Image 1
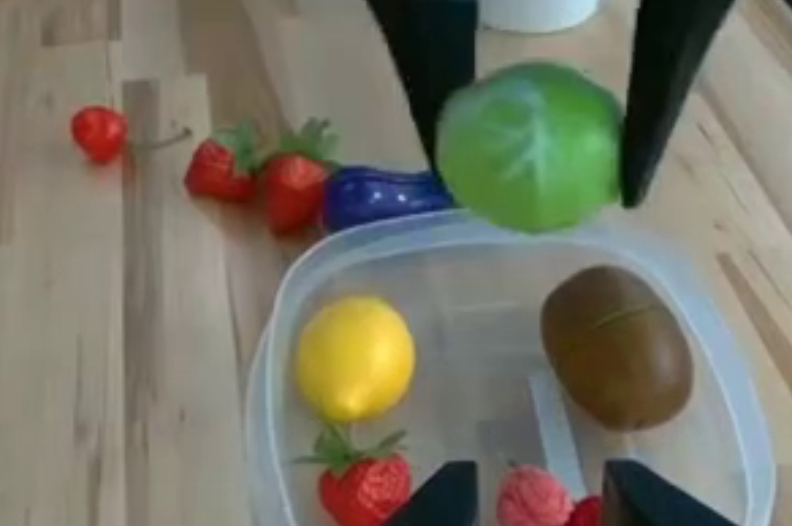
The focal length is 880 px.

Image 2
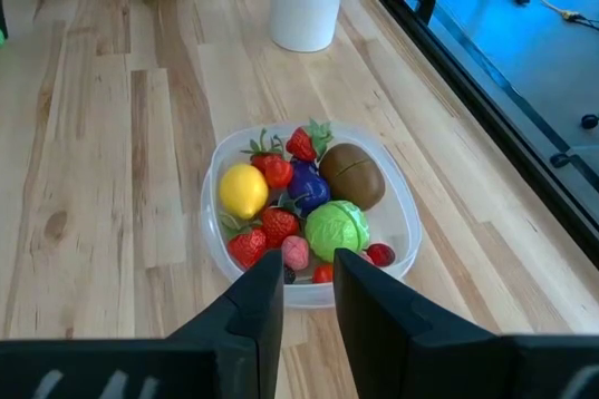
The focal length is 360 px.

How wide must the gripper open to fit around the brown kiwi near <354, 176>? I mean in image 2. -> about 45 mm
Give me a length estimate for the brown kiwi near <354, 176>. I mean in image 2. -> about 64 mm
